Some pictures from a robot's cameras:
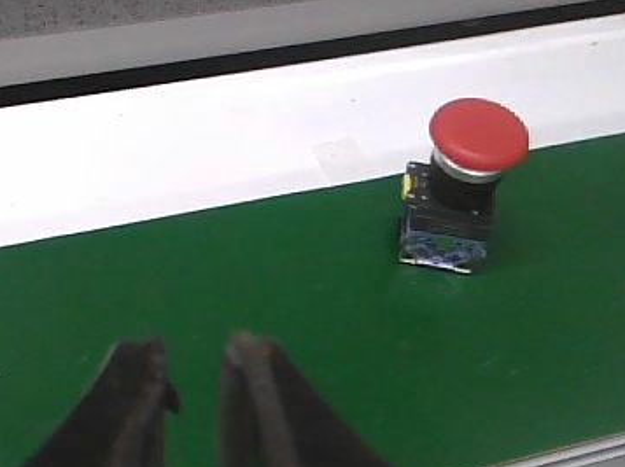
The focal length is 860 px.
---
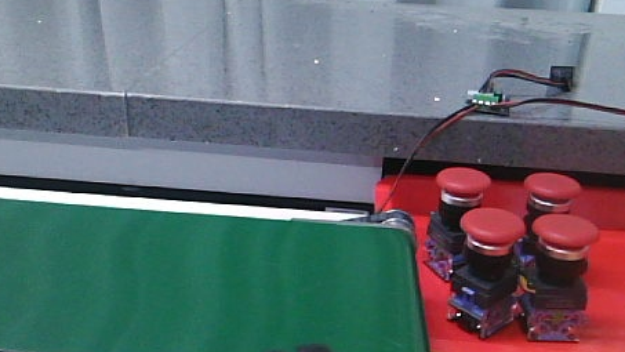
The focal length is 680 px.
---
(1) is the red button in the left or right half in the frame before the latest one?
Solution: right
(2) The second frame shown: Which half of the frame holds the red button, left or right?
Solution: right
